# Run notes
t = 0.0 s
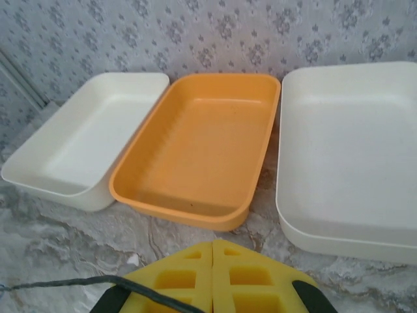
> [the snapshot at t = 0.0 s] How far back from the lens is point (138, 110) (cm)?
66.9
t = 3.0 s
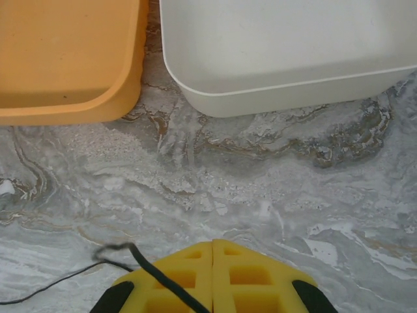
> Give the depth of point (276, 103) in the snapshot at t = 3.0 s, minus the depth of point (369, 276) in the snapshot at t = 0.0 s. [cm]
-7.1
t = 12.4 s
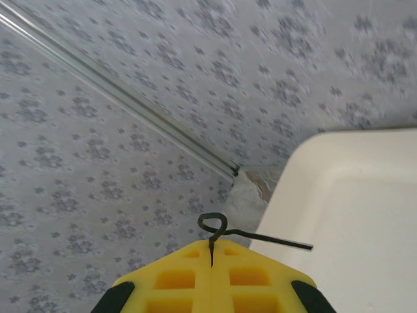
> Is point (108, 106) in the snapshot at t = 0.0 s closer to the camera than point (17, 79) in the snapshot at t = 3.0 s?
No
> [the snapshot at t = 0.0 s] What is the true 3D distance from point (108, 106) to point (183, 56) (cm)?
27.0
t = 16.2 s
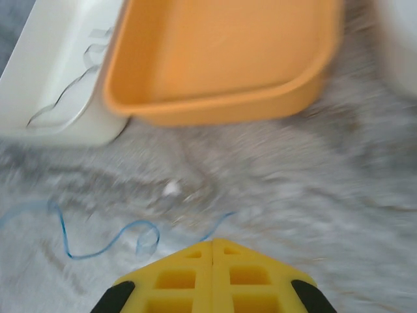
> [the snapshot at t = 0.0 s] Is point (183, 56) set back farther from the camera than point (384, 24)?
Yes
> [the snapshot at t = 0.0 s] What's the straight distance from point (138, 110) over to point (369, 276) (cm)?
59.1
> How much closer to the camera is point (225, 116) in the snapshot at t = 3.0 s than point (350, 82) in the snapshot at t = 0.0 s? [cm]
22.9
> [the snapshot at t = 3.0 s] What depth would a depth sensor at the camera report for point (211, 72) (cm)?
30.5
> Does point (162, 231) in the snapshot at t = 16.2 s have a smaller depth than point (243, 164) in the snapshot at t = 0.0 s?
Yes
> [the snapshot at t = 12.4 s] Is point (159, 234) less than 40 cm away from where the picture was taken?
No
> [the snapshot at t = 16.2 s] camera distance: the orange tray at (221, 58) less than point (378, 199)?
No
